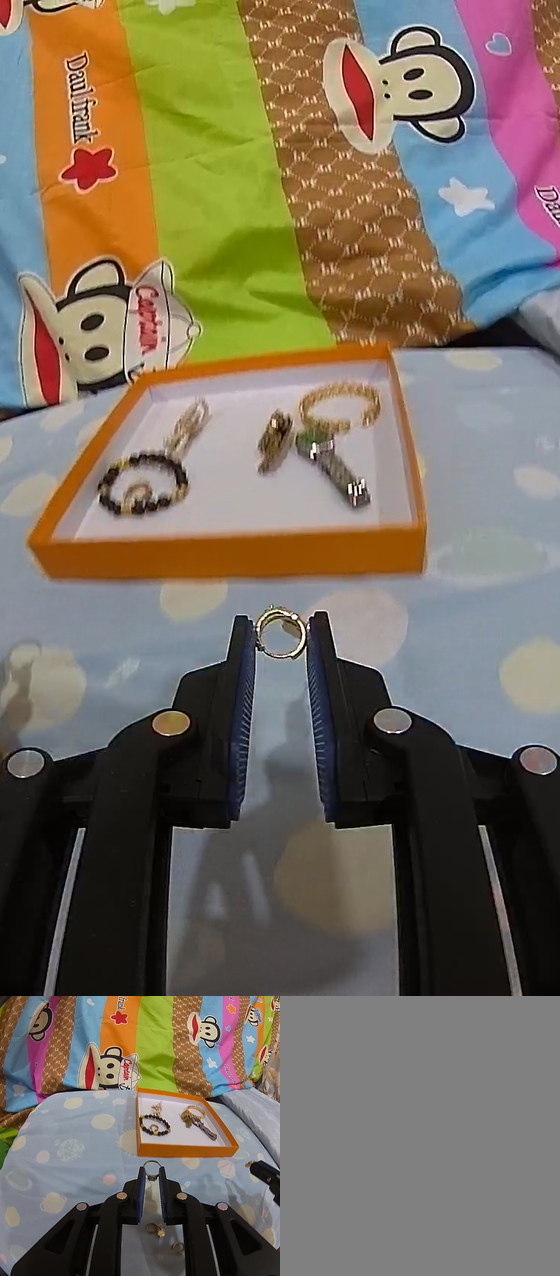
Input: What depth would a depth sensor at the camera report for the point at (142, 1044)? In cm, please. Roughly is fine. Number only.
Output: 40
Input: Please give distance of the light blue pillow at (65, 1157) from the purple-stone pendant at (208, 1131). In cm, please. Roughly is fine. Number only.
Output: 30
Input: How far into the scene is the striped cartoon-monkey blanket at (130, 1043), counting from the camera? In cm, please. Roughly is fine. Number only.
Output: 39
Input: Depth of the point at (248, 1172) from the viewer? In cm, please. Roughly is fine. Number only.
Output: 21
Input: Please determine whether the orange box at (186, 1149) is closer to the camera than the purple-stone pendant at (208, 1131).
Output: Yes.
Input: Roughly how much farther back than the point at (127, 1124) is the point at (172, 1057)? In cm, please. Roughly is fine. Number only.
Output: 15
